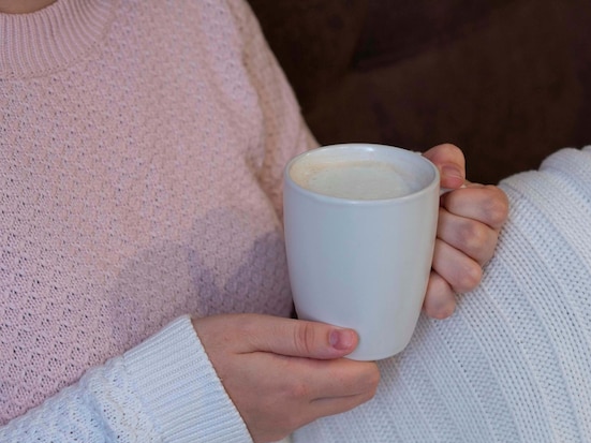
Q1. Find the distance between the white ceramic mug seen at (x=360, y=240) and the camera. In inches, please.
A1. 22.1 inches

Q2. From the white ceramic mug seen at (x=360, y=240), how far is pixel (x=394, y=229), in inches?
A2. 0.7 inches

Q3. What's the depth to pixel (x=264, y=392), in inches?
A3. 24.9 inches

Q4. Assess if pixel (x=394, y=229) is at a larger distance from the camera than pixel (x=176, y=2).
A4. no

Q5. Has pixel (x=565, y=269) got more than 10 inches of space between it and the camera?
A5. yes

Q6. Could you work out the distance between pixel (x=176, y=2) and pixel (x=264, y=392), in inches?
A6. 11.9 inches

